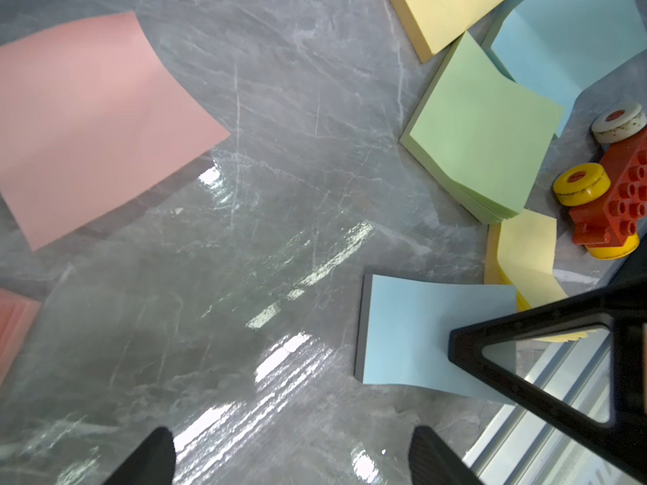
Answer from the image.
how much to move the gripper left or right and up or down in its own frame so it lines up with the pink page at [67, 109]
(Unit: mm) It's 88 millimetres to the left and 79 millimetres up in the gripper's frame.
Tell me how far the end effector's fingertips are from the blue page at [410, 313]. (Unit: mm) The blue page at [410, 313] is 103 millimetres away.
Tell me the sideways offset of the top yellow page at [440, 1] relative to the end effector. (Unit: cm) It's 8.2 centimetres to the right.
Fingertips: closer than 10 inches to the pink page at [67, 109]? yes
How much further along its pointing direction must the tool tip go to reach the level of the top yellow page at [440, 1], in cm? About 16.2 centimetres, forward only.
